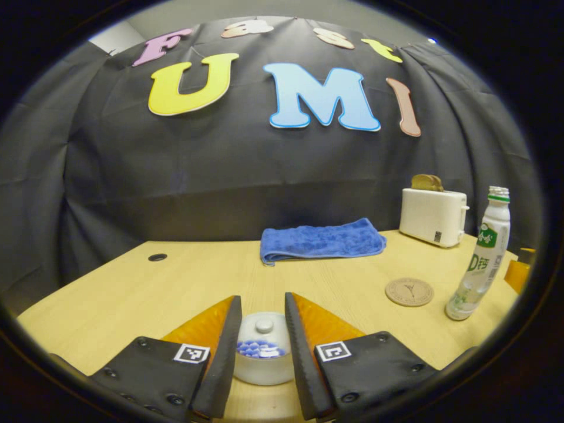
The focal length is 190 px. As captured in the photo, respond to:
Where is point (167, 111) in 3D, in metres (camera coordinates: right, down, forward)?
(-0.378, -0.399, 0.460)

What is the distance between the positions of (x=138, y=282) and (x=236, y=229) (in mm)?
351

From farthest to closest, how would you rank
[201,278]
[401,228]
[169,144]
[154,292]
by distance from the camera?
[401,228], [169,144], [201,278], [154,292]

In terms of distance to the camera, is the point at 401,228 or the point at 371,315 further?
the point at 401,228

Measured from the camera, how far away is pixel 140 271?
33.8 centimetres

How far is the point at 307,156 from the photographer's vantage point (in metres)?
0.552

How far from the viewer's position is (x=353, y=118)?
529mm

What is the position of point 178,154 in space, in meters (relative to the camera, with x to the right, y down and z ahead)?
(-0.329, -0.212, 0.508)

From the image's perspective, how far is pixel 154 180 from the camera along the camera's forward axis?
0.504 m

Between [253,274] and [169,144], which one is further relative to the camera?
[169,144]

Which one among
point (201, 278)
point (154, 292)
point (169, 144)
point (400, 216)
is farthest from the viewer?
point (400, 216)

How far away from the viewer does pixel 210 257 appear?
470mm

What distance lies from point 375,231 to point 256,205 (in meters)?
0.377

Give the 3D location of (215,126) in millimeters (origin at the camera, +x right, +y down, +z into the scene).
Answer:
(-203, -313, 514)

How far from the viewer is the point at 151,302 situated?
0.228 m

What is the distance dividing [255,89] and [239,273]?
0.649m

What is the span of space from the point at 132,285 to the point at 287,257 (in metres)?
0.374

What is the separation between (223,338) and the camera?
0.247 ft

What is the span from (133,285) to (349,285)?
440mm

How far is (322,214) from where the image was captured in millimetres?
594

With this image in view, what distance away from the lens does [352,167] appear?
56.6 cm

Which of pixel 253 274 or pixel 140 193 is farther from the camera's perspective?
pixel 140 193

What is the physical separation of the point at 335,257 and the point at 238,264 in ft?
0.791
